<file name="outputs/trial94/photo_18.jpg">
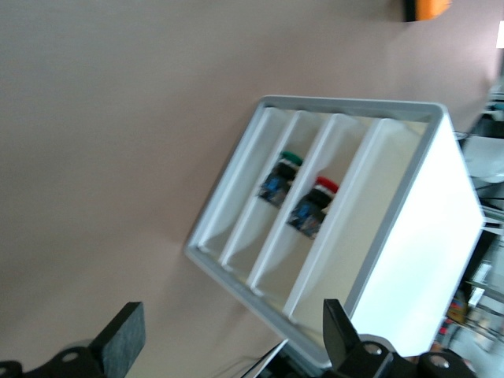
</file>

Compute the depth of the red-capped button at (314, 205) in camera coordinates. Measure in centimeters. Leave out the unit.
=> 38.8
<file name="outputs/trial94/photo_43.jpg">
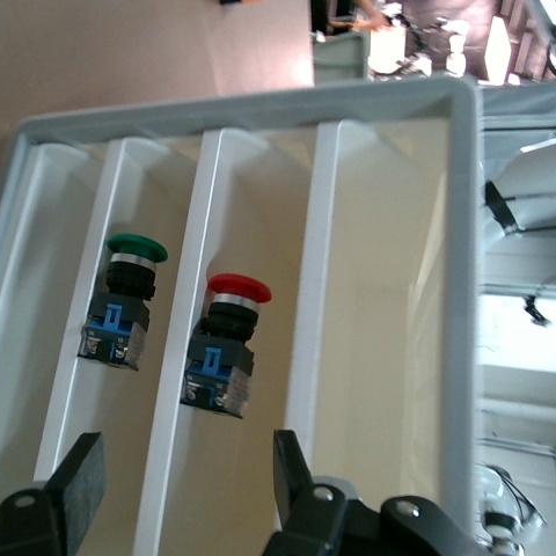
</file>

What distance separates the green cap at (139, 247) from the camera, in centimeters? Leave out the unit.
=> 26.8
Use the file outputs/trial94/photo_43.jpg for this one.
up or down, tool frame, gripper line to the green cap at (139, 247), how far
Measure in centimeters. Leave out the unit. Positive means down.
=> -7.4
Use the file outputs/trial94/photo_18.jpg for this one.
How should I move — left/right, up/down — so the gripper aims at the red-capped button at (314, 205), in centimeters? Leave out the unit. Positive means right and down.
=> [+8.6, -2.5]
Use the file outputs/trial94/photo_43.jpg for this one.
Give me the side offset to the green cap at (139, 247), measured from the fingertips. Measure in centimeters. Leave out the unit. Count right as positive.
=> -3.7
